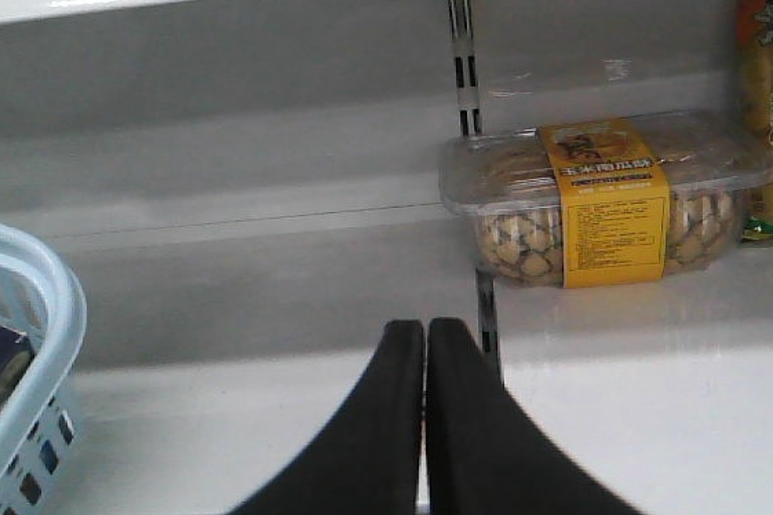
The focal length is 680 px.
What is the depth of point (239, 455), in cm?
41.7
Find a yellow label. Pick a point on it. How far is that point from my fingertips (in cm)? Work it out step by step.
Where the fingertips would meet: pixel (425, 372), depth ≈ 12.0 cm
Yellow label: pixel (608, 203), depth ≈ 47.4 cm
Forward = object depth − fingertip depth = 47.4 − 12.0 = 35.4 cm
Right of the fingertips ≈ 12.8 cm
Down from the fingertips ≈ -3.0 cm
Distance = √(forward² + right² + down²) = √(35.4² + 12.8² + (-3.0)²) = 37.8 cm
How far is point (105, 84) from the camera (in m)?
0.64
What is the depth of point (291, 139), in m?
0.65
